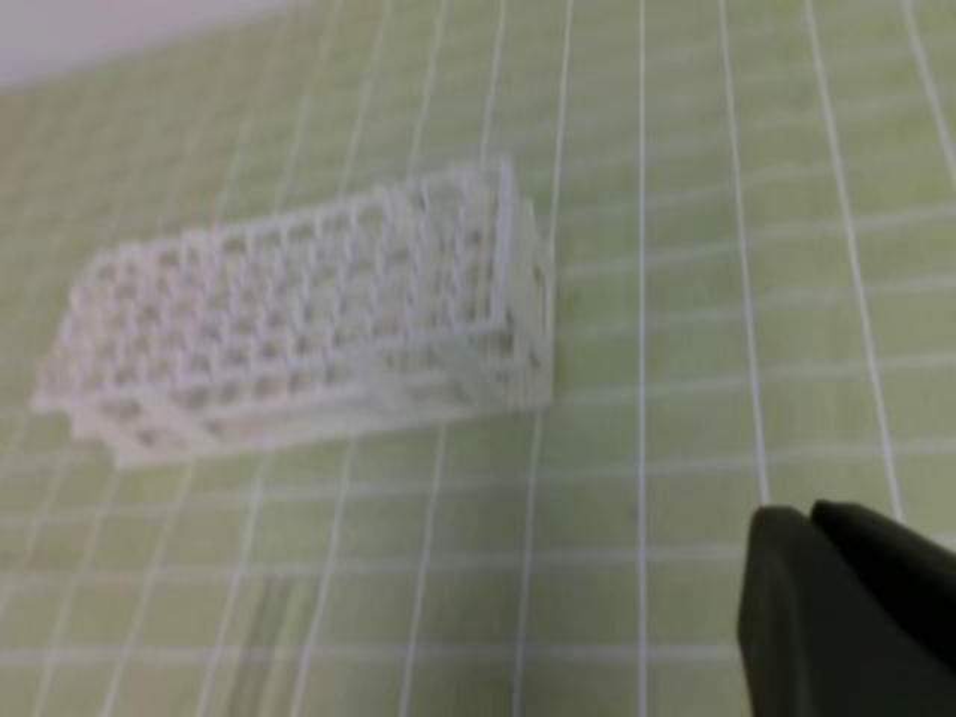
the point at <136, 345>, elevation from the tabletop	6cm
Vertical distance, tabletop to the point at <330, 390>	4cm
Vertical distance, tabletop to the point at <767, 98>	0cm
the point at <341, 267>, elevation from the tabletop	6cm
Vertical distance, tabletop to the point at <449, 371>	4cm
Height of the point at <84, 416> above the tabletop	5cm
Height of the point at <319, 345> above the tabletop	6cm
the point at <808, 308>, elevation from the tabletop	0cm
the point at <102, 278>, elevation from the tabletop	7cm
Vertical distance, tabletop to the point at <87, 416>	5cm
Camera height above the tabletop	33cm
